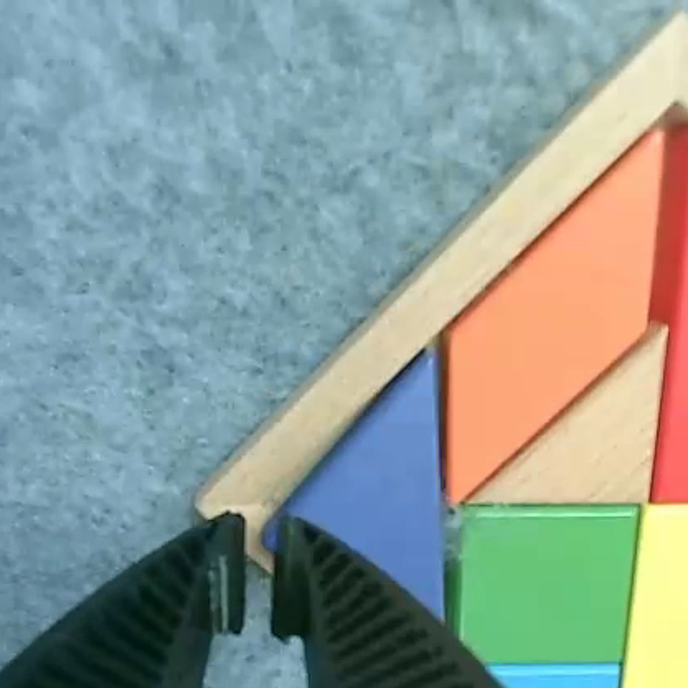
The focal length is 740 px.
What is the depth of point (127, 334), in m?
0.144
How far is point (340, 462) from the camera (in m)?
0.136
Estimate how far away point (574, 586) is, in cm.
14.6
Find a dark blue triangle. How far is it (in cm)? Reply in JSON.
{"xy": [381, 485], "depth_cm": 13.6}
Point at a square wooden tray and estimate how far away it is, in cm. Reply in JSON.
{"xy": [324, 388], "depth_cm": 13.8}
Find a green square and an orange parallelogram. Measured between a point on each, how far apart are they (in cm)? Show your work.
Green square: at (546, 581), depth ≈ 14.6 cm
Orange parallelogram: at (555, 315), depth ≈ 13.4 cm
Gap in the image plane ≈ 5.1 cm
Depth gap = 14.6 - 13.4 = 1.2 cm
Straight-line distance = √(gap in the image plane² + depth gap²) = √(5.1² + 1.2²) = 5.2 cm
